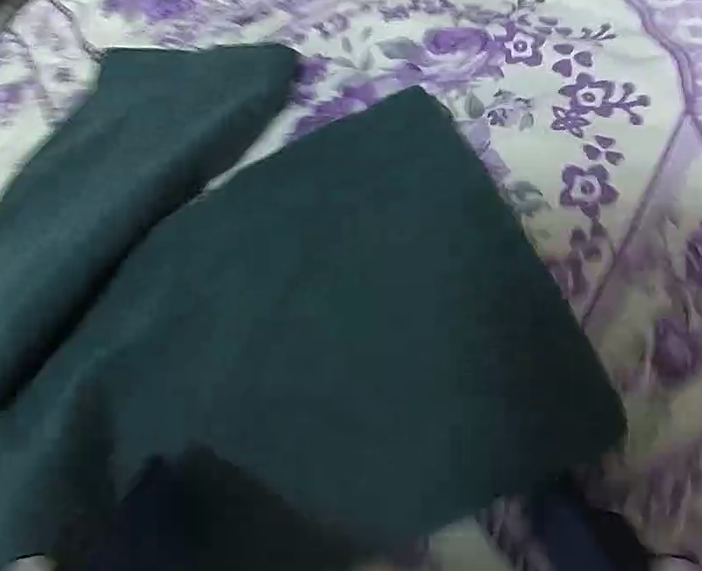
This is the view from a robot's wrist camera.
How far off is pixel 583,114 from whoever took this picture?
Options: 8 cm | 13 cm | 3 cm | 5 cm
13 cm
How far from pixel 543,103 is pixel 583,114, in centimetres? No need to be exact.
1 cm
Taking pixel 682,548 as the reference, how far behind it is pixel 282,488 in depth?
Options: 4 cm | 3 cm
3 cm
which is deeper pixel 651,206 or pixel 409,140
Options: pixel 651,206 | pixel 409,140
pixel 409,140
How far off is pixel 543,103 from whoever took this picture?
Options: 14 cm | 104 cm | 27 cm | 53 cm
14 cm
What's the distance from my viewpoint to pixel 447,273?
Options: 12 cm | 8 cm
12 cm
